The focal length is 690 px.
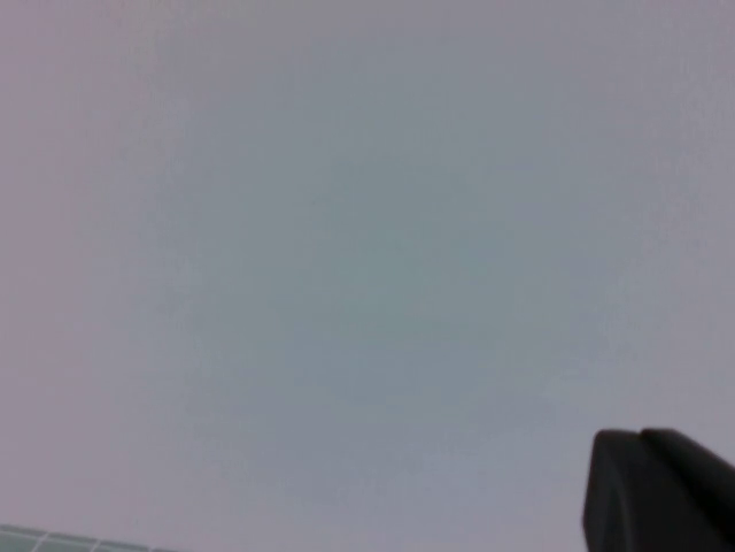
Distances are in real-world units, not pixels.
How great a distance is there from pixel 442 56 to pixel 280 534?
0.365 metres

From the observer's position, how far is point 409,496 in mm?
510

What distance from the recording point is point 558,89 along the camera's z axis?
41.0 centimetres

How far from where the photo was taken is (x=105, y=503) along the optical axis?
54.1 cm

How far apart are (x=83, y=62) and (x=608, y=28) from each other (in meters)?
0.315

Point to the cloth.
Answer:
[46, 541]

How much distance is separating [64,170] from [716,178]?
0.408m

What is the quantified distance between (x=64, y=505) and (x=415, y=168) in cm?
37.7

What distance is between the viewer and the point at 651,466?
9.7 cm

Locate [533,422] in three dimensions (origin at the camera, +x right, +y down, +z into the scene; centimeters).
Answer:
(12.1, 9.6, 48.1)

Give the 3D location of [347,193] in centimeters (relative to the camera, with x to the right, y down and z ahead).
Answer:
(-0.7, -5.8, 44.2)

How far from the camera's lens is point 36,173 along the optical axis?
1.514 ft

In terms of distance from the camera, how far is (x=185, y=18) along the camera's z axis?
420mm

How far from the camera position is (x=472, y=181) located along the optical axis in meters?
0.432

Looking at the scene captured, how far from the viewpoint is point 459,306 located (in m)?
0.459

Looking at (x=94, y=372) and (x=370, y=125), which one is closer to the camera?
(x=370, y=125)

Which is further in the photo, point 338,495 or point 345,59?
point 338,495
